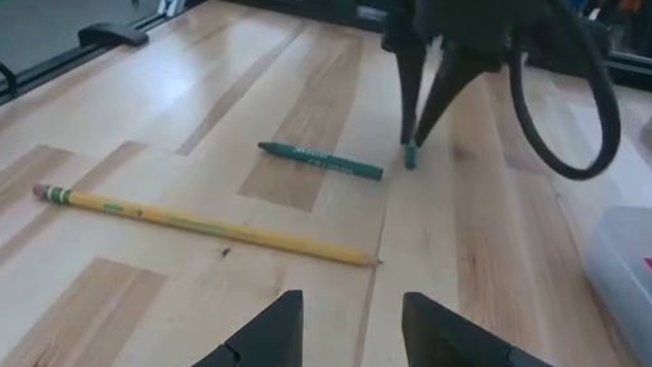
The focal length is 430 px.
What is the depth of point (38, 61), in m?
0.359
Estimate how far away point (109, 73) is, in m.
0.363
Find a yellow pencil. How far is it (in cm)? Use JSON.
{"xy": [54, 194], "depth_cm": 22.8}
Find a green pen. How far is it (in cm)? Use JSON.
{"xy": [302, 154], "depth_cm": 29.4}
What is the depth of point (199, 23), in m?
0.491
